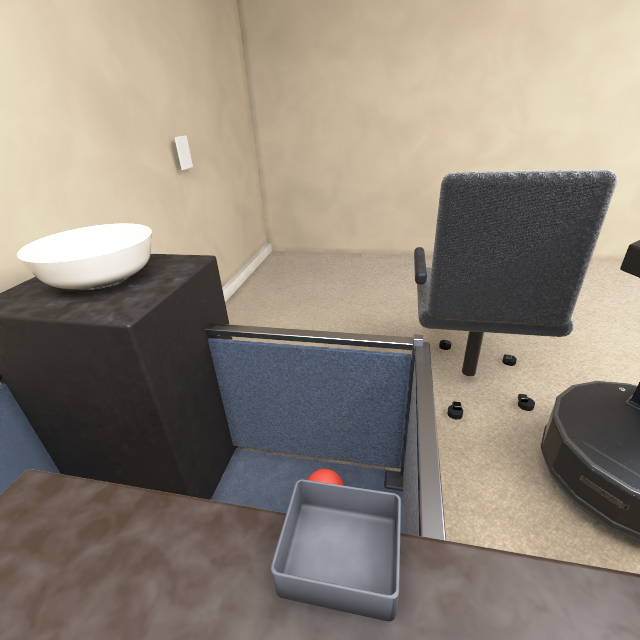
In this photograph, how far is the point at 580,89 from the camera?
2.71 metres

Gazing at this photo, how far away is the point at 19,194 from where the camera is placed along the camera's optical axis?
1.33 m

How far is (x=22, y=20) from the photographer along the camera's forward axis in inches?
51.33

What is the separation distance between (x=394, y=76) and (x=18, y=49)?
249.1 cm

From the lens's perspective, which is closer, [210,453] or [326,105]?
[210,453]

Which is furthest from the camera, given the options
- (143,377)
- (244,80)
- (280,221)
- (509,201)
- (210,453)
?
(280,221)

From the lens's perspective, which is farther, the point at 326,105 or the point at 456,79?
the point at 326,105

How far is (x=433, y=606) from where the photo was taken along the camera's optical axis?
1.468 feet

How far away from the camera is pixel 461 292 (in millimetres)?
1441

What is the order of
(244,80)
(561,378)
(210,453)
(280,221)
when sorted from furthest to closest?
1. (280,221)
2. (244,80)
3. (561,378)
4. (210,453)

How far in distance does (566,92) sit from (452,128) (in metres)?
0.81

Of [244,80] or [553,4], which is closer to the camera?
[553,4]

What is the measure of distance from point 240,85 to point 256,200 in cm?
91.9

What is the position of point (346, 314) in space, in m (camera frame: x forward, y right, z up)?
(2.636, 0.189, 0.039)

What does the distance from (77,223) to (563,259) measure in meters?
1.93

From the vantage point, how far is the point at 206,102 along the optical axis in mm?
2522

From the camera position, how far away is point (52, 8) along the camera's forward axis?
1409mm

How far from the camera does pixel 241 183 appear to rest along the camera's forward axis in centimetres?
314.6

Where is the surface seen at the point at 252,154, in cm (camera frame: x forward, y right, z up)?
(333.4, -60.9, 149.4)

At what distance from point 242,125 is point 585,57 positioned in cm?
258.7

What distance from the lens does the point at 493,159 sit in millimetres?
3048

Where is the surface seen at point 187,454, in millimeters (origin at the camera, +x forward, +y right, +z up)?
(1227, -440, -447)

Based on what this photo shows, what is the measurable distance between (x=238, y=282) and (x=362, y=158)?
1536mm
